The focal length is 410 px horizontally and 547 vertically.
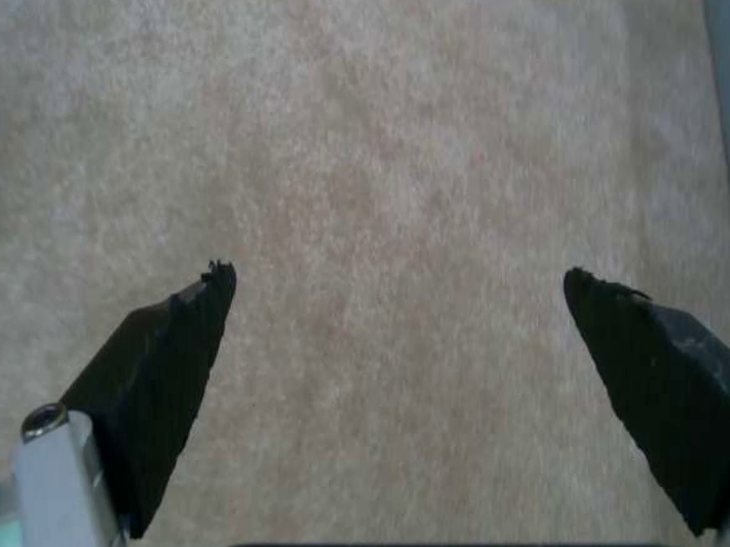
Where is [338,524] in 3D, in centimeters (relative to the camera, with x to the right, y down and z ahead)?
(-1.7, 12.5, 26.8)

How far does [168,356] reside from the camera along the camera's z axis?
88 mm

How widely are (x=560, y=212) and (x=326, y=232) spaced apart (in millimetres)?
236

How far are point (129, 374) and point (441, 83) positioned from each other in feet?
1.39

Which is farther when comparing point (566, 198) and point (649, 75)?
point (649, 75)

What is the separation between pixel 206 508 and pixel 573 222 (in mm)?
371

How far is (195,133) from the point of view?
1.195ft

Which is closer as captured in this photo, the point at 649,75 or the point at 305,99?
the point at 305,99

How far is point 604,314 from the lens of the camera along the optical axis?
105 millimetres

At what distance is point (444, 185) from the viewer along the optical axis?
39.1 centimetres

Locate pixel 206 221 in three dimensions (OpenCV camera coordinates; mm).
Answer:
(-128, -32, 334)

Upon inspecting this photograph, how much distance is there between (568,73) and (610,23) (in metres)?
0.13

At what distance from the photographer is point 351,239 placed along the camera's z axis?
0.35m

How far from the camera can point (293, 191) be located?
1.177 feet

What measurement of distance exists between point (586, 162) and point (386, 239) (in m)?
0.24

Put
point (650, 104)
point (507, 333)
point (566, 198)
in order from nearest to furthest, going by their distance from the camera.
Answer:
point (507, 333)
point (566, 198)
point (650, 104)

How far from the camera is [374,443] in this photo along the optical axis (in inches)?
11.46

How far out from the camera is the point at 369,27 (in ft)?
1.50

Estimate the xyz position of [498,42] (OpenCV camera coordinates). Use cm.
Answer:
(16.1, -20.8, 48.9)

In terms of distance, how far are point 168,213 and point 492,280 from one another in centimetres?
27.5

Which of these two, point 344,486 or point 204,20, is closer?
point 344,486

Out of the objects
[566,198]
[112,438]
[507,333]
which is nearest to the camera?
[112,438]

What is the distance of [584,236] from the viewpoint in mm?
399
